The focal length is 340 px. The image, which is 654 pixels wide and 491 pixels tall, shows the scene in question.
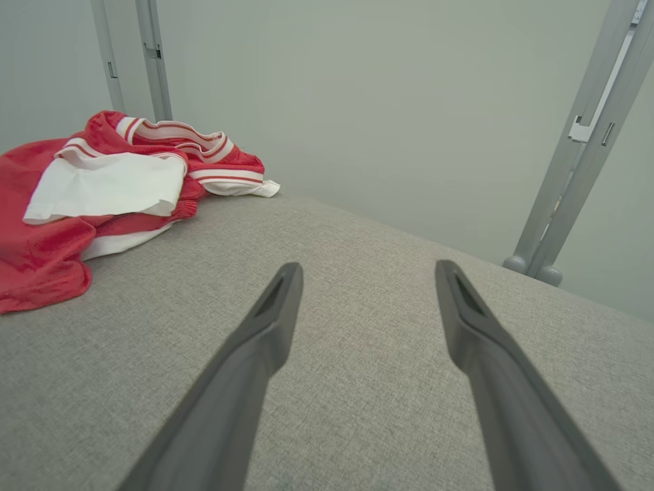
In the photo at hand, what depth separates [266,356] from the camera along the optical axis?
8.1 cm

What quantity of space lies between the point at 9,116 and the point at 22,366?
31.34 inches

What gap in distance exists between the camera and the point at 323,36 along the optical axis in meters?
0.66

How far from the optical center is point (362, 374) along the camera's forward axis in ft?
0.71

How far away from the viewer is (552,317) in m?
0.28

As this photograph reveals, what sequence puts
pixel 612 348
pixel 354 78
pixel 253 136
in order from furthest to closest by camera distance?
pixel 253 136 → pixel 354 78 → pixel 612 348

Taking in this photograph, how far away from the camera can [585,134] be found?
489 millimetres

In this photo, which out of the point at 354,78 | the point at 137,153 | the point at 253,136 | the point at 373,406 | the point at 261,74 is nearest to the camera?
the point at 373,406

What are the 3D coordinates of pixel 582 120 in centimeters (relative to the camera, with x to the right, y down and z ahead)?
(39.7, -19.5, 48.4)

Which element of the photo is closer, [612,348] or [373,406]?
[373,406]

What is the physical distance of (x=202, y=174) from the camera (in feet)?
1.36

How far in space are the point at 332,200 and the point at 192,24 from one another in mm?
545

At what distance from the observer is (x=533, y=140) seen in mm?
531

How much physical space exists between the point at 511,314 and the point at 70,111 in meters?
1.01

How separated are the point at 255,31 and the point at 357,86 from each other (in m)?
0.27

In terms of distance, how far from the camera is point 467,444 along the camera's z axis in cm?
17.9

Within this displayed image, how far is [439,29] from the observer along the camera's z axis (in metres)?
0.54

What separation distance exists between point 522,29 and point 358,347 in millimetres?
544

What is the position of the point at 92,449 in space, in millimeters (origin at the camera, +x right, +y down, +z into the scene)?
(-120, 105, 179)

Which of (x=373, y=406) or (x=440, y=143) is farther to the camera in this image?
(x=440, y=143)

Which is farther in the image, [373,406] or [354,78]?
[354,78]

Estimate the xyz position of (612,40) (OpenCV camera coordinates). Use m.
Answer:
(0.402, -0.290, 0.428)

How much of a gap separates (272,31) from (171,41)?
0.34m
